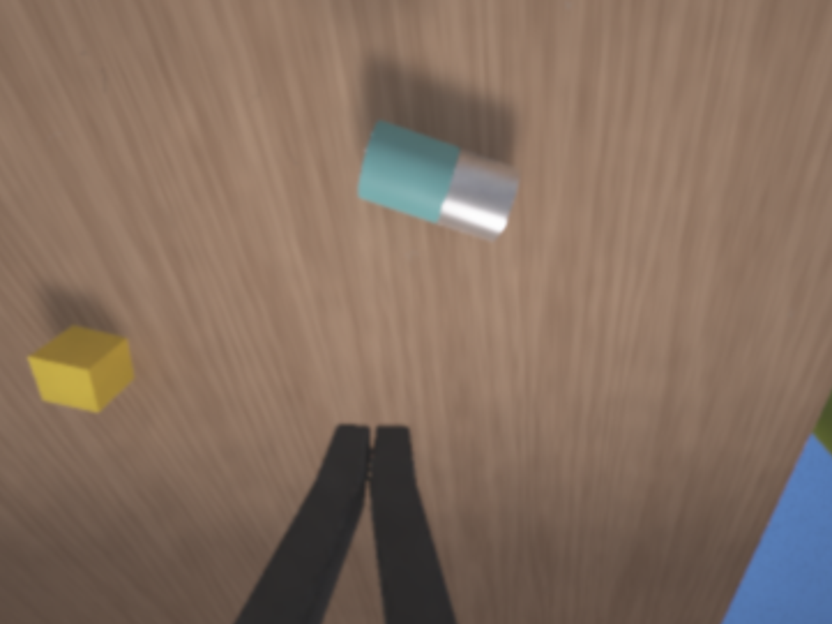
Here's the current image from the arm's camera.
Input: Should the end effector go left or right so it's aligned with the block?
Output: left
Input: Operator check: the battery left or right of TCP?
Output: right
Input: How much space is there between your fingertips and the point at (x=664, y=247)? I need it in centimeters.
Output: approx. 13.7 centimetres
